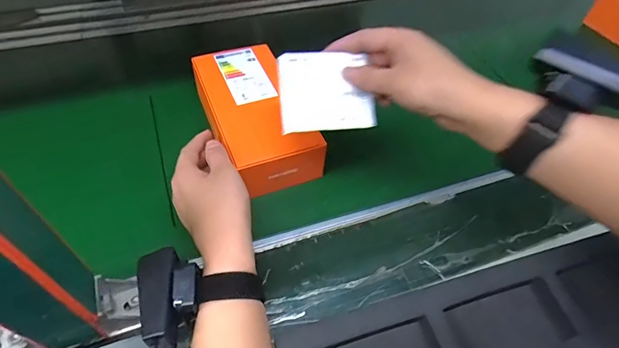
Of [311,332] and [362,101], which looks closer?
[311,332]

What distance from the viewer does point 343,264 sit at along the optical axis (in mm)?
374

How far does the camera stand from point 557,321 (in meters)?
0.340

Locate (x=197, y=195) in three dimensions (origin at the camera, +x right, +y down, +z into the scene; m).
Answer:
(-0.094, 0.018, 0.329)

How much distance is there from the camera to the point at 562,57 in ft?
0.905

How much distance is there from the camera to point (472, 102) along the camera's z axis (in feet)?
0.996

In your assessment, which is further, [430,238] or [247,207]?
[430,238]

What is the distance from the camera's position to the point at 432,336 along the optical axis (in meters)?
0.309

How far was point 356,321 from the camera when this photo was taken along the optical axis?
307 mm

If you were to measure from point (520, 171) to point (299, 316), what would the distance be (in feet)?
0.728

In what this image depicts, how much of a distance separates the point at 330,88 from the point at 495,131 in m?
0.148

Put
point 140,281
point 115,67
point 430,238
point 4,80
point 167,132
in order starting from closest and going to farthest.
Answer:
point 140,281
point 430,238
point 167,132
point 4,80
point 115,67

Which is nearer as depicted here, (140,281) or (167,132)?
(140,281)

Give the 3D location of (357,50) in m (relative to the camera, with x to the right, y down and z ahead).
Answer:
(0.045, -0.117, 0.366)

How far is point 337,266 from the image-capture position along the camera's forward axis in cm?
37.2

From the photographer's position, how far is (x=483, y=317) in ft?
1.094

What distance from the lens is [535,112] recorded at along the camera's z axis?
0.284 metres

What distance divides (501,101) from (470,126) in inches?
1.19

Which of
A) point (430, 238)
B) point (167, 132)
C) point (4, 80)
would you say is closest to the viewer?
point (430, 238)

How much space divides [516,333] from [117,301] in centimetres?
34.4

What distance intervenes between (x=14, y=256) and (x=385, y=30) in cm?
31.5

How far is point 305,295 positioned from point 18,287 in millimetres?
213

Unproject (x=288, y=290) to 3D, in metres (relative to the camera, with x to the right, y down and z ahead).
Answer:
(-0.019, 0.106, 0.355)
